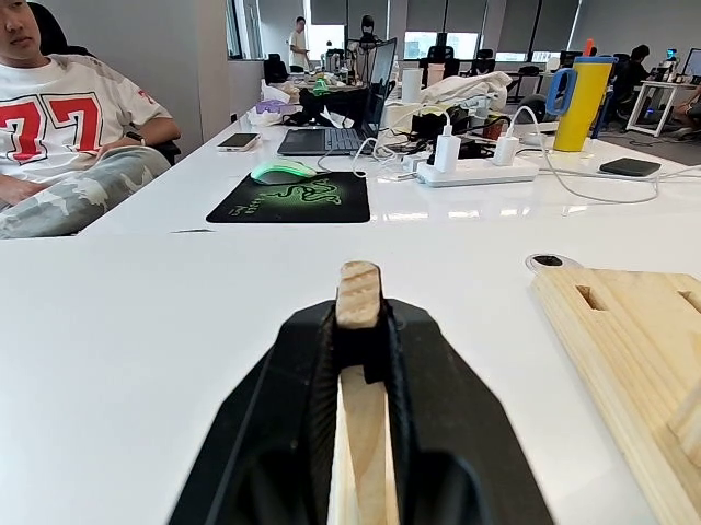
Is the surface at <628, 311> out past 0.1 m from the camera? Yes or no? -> Yes.
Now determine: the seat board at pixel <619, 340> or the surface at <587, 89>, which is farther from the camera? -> The surface at <587, 89>.
